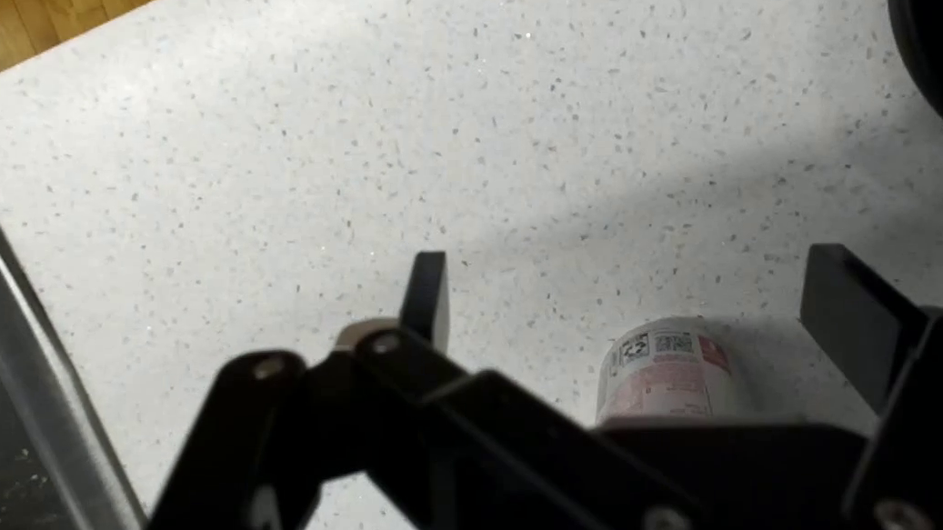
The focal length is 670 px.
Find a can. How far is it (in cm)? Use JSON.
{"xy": [667, 371], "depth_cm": 21.4}
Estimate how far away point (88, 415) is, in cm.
31.2
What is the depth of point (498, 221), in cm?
26.4
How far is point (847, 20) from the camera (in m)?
0.23
